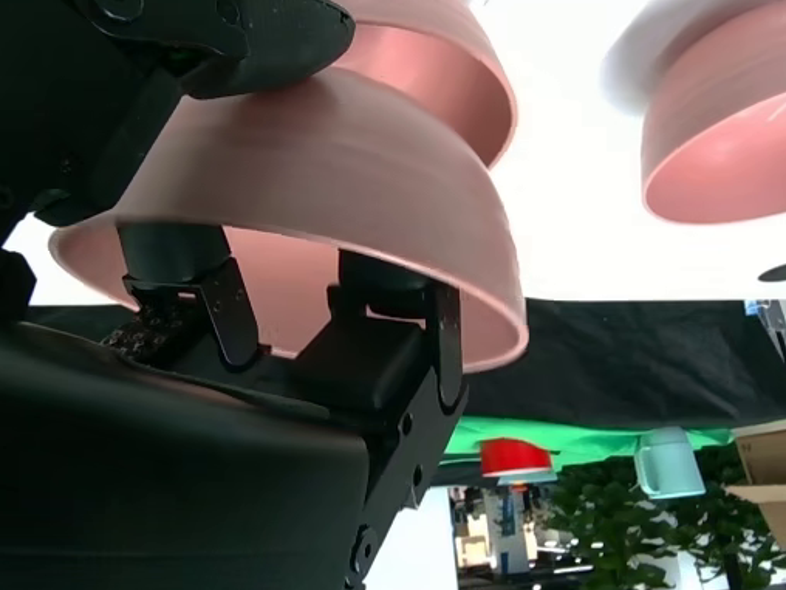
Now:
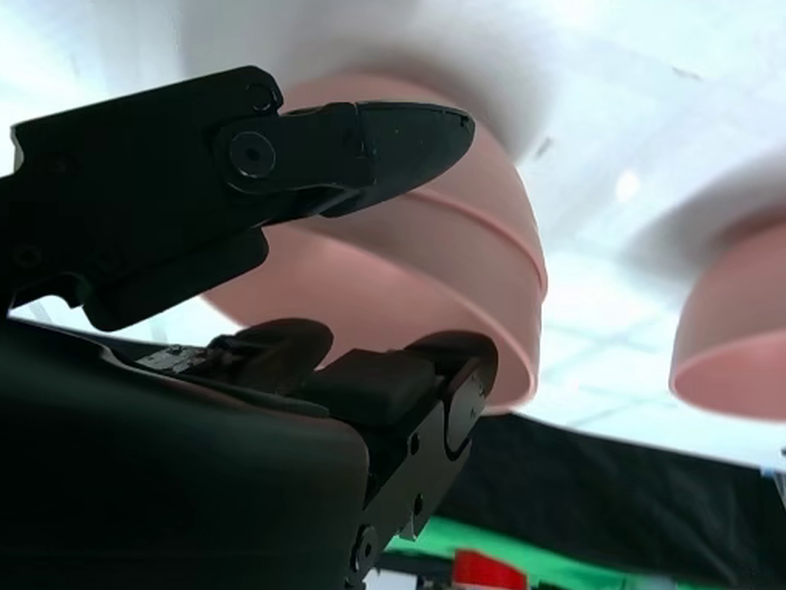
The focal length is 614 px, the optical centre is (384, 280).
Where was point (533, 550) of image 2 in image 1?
[550, 427]
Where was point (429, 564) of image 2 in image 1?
[459, 469]
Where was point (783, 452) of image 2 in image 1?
[761, 279]
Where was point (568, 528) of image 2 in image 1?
[578, 400]
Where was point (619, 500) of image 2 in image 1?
[620, 365]
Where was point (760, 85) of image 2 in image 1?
out of view
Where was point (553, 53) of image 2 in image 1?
out of view
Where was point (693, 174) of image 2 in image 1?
out of view
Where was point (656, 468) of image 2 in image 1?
[649, 328]
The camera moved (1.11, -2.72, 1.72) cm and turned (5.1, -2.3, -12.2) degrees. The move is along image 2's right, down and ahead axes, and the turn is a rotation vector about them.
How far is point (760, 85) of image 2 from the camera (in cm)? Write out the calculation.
In image 1: out of view, so can't triangulate
Depth ~ 18.2 cm
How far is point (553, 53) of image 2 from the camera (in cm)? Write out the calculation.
In image 1: out of view, so can't triangulate
Depth ~ 18.1 cm
